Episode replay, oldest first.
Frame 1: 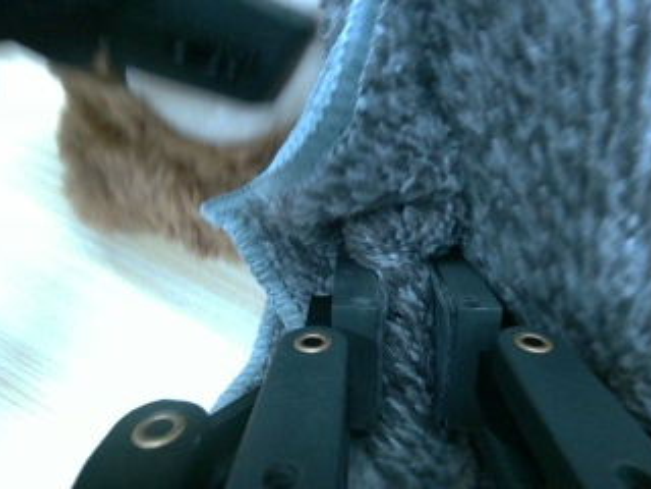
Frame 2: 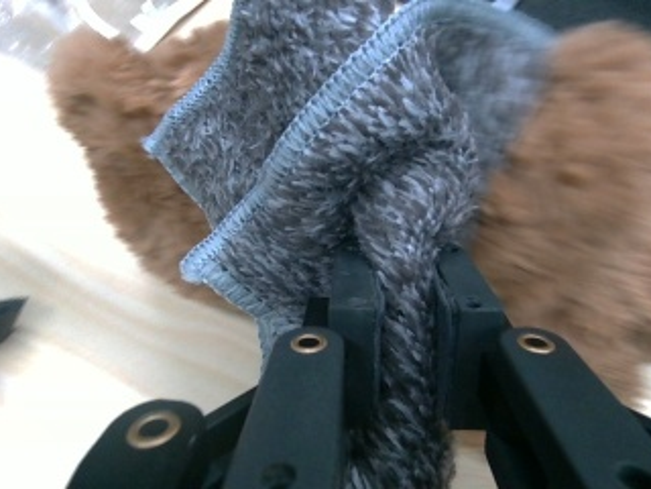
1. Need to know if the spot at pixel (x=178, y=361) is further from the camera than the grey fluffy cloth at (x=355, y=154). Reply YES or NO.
YES.
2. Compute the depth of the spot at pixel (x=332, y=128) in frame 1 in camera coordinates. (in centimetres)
7.8 cm.
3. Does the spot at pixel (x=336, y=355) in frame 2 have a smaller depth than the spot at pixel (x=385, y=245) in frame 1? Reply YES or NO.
YES.
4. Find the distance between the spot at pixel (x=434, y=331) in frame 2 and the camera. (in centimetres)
8.4 cm.
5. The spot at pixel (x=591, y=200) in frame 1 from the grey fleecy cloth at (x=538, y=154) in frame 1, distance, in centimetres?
1.1 cm.
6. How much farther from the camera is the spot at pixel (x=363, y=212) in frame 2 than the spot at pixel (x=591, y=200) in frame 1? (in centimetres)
2.2 cm.
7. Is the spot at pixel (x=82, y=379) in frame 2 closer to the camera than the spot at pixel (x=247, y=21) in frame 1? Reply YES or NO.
NO.
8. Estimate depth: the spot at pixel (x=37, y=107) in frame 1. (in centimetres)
20.9 cm.
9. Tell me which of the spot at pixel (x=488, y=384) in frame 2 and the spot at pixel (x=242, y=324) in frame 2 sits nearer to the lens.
The spot at pixel (x=488, y=384) in frame 2.
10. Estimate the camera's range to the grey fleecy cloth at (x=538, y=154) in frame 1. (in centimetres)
7.1 cm.
